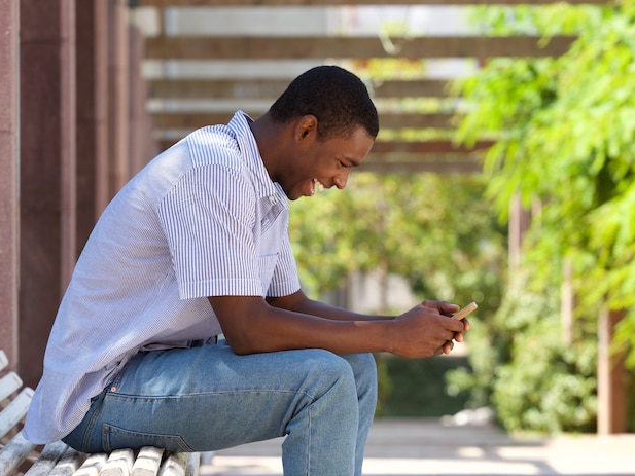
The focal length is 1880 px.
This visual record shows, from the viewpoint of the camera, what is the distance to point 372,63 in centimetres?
3221

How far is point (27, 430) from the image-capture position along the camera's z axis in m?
4.35

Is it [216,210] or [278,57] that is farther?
[278,57]

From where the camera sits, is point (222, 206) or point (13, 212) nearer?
point (222, 206)

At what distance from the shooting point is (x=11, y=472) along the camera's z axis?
13.8 feet

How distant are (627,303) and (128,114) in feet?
12.1

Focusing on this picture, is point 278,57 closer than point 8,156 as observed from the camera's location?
No

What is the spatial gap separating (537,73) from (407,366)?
14.5 m

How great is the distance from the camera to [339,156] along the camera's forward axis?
4.30 m

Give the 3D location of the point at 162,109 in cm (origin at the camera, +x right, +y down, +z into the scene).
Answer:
(-178, -147, 2152)

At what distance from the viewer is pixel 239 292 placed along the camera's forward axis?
3.97 m

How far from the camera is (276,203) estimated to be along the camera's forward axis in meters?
4.36

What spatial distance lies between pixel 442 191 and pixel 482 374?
27.6 feet

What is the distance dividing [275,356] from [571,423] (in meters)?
12.8

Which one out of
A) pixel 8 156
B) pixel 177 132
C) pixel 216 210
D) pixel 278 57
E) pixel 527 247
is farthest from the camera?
pixel 177 132

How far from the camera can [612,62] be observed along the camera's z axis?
1105cm

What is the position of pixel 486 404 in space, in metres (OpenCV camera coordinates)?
(1.95, 1.92, 21.63)

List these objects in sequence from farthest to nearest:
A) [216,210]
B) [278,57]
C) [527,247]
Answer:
[527,247] → [278,57] → [216,210]

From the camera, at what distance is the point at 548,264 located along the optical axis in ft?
49.2

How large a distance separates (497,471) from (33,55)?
4.09 m

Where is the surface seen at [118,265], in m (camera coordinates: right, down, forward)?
(-0.45, 0.06, 4.23)

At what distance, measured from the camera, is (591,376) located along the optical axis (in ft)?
55.4

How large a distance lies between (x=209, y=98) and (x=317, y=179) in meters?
11.6
